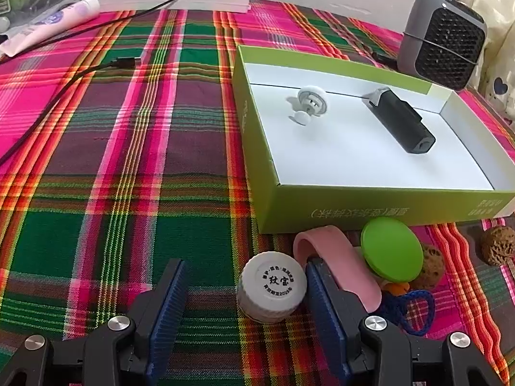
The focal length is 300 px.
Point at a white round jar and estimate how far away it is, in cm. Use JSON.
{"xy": [271, 286], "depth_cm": 10.9}
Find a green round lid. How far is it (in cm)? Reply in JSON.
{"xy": [392, 249], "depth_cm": 11.5}
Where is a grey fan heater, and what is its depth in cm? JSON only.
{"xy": [441, 40], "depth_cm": 26.7}
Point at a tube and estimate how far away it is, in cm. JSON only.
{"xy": [49, 25], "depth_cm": 25.3}
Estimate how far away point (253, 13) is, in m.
0.390
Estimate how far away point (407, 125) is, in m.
0.209
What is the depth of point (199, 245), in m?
0.136
